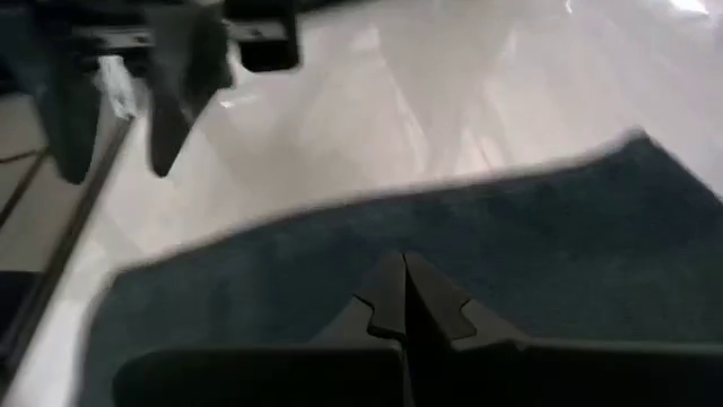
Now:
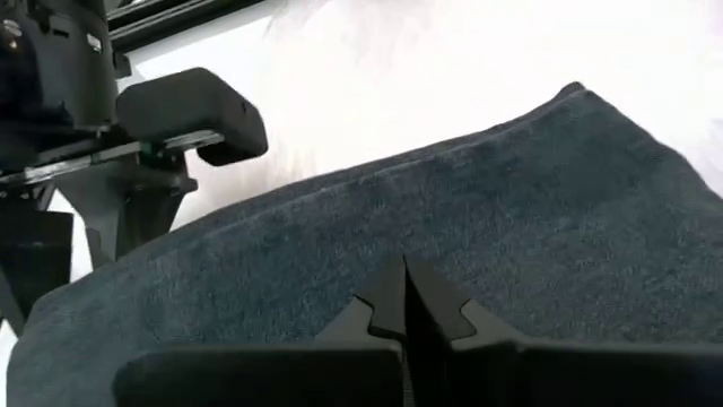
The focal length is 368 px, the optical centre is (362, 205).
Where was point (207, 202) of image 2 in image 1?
[245, 204]
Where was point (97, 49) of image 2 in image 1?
moved
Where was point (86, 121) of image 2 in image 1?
moved
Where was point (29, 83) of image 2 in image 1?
moved
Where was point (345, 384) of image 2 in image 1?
on the gripper
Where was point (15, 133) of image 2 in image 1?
moved
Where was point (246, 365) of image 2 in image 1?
on the gripper
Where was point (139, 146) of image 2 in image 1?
moved
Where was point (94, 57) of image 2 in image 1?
moved
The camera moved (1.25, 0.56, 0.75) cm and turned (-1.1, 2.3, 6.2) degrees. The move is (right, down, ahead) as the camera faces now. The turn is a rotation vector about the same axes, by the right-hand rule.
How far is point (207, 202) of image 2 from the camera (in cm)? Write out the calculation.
Match in image 1: (245, 204)
Lens distortion: small
Corrected for the turn = (245, 204) rotated by (1.1, -2.3, -6.2) degrees = (229, 211)
Shift in x = 229 - 207 = 22 px
Pixels from centre = 229 - 362 = -133 px
Depth = (focal length × move right - pixels from centre × move ahead) / shift = (368 × 1.25 - (-133) × 0.75) / 22 = (460 - (-99.75)) / 22 = 559.75 / 22 = 25.4 cm
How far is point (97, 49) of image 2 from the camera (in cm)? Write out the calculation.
Match in image 1: it moved, so can't triangulate
Estimated depth ≈ 16.8 cm
